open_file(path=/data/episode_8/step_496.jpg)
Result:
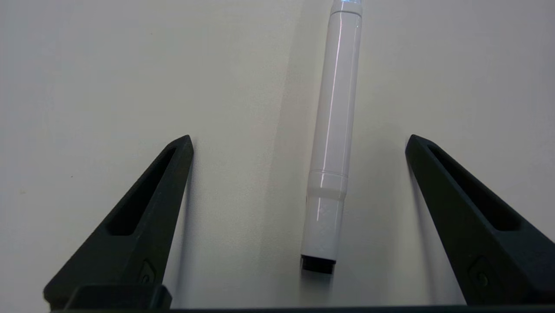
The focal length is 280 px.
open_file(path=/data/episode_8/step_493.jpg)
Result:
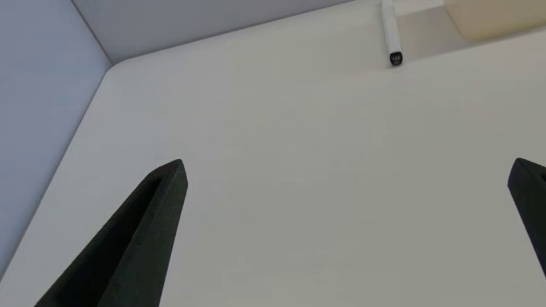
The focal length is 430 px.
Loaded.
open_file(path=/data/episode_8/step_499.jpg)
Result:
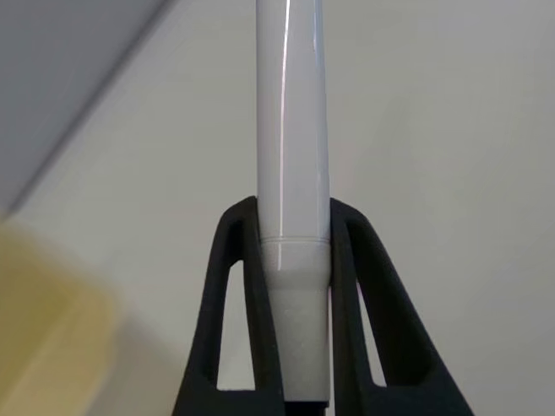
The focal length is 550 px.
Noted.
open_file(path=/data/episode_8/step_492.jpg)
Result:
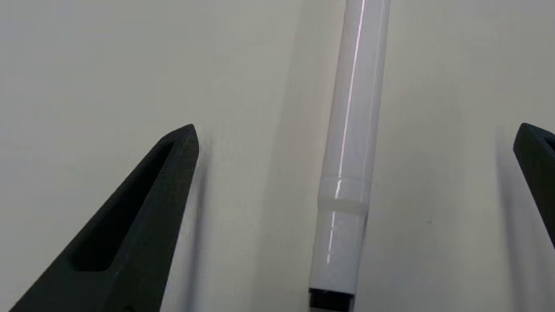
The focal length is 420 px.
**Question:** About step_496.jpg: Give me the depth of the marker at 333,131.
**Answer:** It's roughly 0.124 m from the lens.

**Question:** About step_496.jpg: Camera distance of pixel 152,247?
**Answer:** Maybe 0.078 m.

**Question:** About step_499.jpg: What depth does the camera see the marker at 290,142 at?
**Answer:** 0.123 m or so.

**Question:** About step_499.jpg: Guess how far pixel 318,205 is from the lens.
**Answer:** Depth: 0.120 m.

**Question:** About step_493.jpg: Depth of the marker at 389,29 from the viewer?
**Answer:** Close to 0.479 m.

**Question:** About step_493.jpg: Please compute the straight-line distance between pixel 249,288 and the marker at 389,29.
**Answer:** Looks like 0.327 m.

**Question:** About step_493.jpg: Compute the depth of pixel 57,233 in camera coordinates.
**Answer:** Looks like 0.413 m.

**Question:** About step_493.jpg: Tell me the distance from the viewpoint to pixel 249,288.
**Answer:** 0.302 m from the camera.

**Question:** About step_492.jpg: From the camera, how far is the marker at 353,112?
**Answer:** 0.139 m, roughly.

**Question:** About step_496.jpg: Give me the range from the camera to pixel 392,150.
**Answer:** Pixel 392,150 sits about 0.130 m away.

